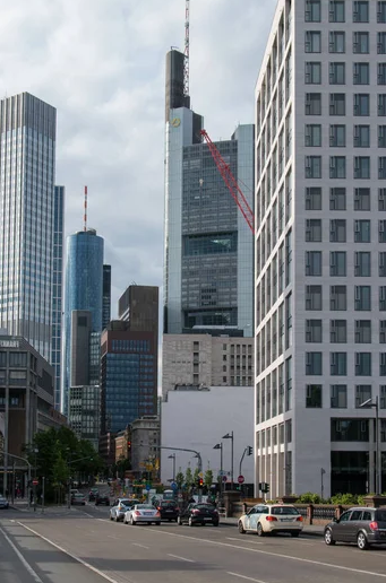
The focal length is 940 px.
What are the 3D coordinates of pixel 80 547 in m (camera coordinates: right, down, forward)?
(-4.14, 9.47, 34.64)

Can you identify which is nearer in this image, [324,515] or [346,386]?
[324,515]

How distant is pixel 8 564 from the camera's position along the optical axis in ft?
88.8

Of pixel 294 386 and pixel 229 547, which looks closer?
pixel 229 547

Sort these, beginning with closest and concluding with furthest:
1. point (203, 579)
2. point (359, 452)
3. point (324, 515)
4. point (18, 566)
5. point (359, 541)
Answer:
point (203, 579) → point (18, 566) → point (359, 541) → point (324, 515) → point (359, 452)

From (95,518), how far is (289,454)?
675 inches

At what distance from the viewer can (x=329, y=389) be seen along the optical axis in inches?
3081

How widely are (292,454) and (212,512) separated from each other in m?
21.4

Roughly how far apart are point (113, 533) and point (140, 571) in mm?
22835

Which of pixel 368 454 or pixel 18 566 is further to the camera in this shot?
pixel 368 454

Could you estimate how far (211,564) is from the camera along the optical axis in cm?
2564

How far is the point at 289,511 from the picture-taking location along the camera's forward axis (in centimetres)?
4216

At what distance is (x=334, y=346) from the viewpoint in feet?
259

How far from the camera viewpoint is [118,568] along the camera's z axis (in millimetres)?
24481

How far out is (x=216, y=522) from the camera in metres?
57.7

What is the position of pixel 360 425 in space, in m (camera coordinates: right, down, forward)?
(13.94, 11.16, 78.16)

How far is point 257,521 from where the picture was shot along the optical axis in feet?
141

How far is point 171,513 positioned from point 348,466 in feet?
63.7

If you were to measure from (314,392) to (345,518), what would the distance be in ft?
144

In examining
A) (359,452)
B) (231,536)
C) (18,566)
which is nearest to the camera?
(18,566)

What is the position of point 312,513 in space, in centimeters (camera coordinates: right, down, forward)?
(675, 1251, 5284)

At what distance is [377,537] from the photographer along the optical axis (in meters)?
31.7

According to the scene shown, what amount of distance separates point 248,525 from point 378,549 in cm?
1230
